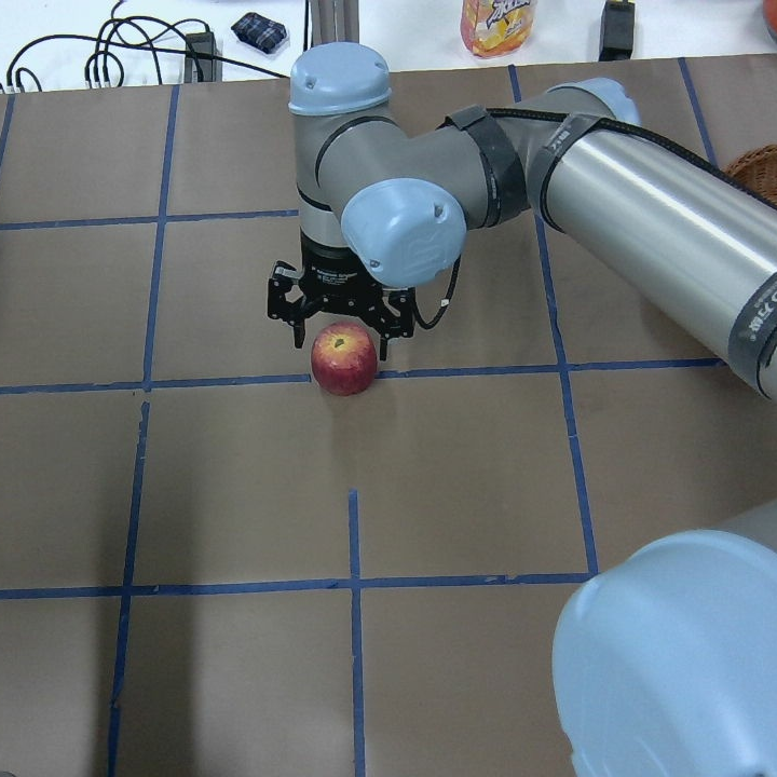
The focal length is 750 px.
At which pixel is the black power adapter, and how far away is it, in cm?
(617, 24), 116.2 cm
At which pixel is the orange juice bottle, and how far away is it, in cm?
(488, 27), 114.8 cm
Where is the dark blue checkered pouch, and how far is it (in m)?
(262, 33), 1.211 m
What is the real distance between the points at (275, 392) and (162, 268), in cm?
23.3
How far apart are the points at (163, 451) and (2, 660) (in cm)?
26.7
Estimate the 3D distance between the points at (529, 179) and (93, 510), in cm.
58.2
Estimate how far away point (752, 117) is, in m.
1.00
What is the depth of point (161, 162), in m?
1.04
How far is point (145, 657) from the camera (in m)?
0.77
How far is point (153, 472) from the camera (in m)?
0.85
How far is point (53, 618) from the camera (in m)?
0.79
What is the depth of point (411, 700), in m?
0.74
